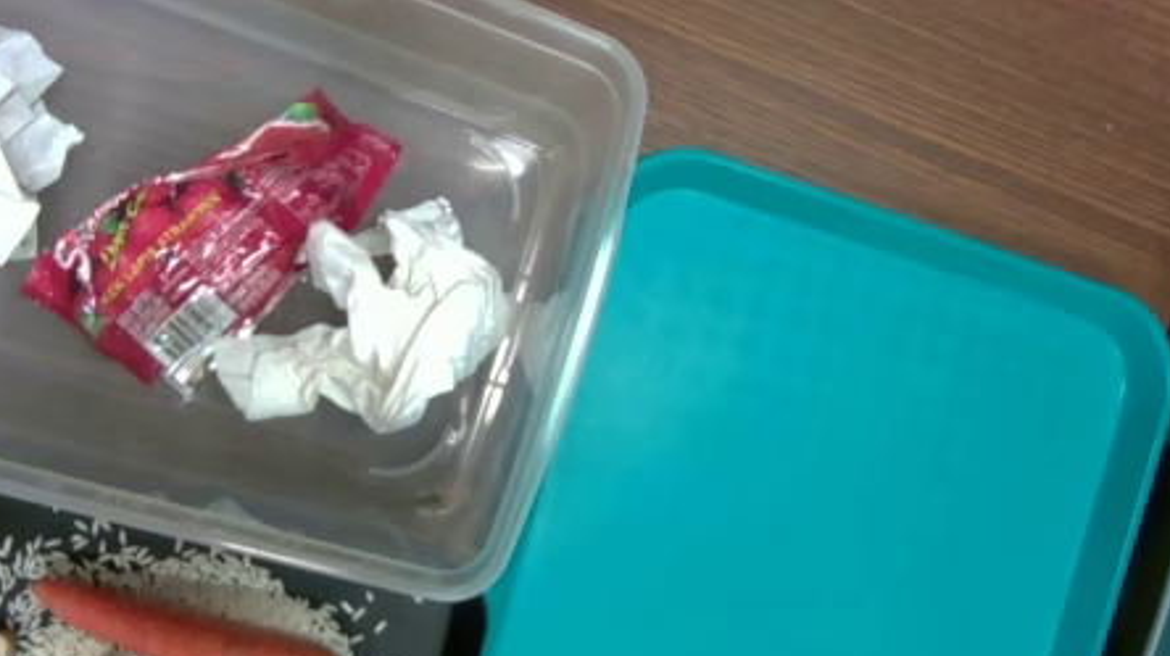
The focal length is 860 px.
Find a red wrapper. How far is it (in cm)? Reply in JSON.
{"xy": [175, 267], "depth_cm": 32.2}
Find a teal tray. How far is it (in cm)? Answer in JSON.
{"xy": [831, 528], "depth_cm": 40.1}
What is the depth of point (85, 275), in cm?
30.4
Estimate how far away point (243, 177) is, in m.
0.321
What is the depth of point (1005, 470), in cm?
41.4
